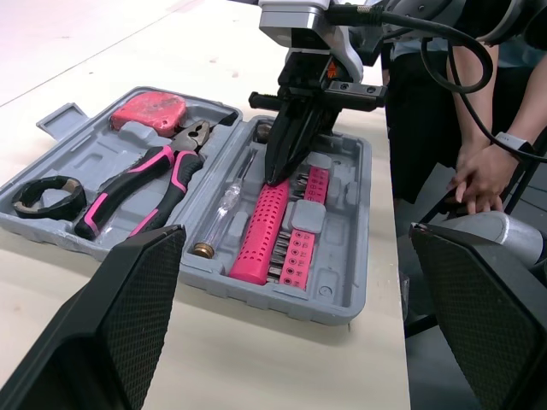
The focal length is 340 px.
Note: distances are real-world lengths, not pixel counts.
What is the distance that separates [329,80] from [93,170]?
0.20 m

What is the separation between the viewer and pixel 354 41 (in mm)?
266

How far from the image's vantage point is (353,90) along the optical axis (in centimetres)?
23.9

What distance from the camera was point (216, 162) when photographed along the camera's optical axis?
28.1 centimetres

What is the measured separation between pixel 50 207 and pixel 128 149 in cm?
8.7

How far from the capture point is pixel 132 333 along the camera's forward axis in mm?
67

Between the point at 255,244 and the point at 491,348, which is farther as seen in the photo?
the point at 255,244

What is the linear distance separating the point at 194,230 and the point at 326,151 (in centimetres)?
16.1

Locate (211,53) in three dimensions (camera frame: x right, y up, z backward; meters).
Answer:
(-0.086, 0.232, -0.511)

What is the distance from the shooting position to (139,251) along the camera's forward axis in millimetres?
74

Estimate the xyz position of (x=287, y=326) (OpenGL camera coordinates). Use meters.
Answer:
(0.012, -0.072, -0.201)

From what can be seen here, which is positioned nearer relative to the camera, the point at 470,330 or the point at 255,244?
the point at 470,330

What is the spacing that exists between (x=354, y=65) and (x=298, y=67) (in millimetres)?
43

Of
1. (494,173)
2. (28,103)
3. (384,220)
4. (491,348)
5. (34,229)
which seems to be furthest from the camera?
(494,173)

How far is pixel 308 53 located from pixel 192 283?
0.602 ft

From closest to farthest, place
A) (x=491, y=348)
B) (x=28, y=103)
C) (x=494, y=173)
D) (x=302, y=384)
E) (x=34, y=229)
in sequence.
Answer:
(x=491, y=348)
(x=302, y=384)
(x=34, y=229)
(x=28, y=103)
(x=494, y=173)

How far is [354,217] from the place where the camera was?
260 mm

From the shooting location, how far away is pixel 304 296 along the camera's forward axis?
0.19m

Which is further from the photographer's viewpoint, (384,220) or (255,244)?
(384,220)

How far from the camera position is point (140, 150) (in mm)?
294

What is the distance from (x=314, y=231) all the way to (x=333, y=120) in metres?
0.11

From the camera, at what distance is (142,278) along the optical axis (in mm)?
71

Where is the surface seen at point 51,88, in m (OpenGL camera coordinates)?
(-0.245, 0.134, -0.383)
